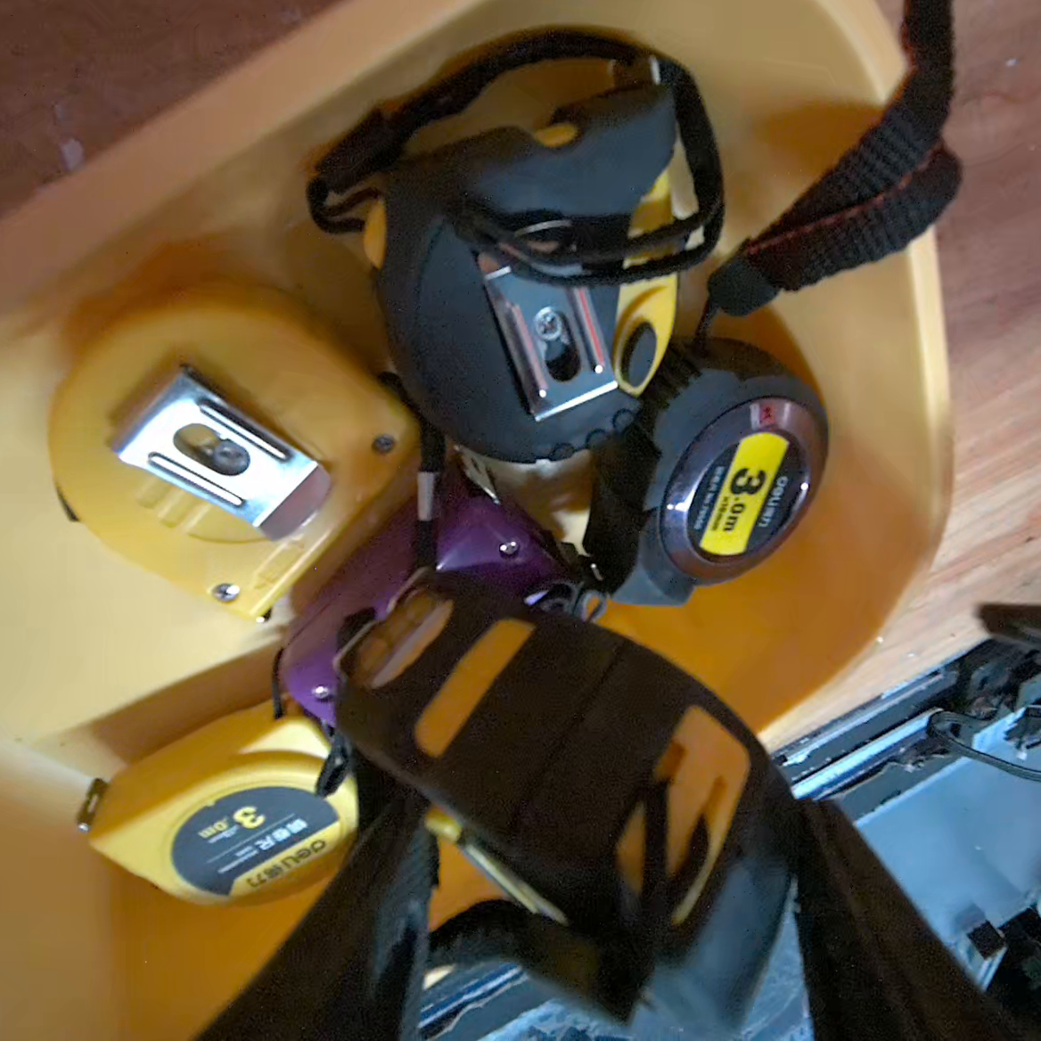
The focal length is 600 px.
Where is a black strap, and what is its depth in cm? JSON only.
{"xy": [893, 181], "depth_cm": 9.5}
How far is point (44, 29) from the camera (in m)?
0.099
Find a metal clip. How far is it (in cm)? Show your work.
Position in the image: (192, 437)
Edge pixels: (199, 496), (255, 420)
Apparent size = √((255 − 199)² + (496 − 420)²) = 94 px
True size ≈ 1.8 cm
Distance = focal length × true size / apparent size = 600 × 1.8 / 94 = 11.5 cm
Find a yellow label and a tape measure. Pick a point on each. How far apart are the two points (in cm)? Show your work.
Yellow label: pixel (762, 452), depth ≈ 14.4 cm
Tape measure: pixel (709, 478), depth ≈ 14.3 cm
Offset across the image ≈ 1.4 cm
Depth offset = 14.4 − 14.3 = 0.1 cm
Distance = √(offset across the image² + depth offset²) = √(1.4² + 0.1²) = 1.4 cm
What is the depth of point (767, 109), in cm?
10.6
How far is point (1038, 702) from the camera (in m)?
0.385
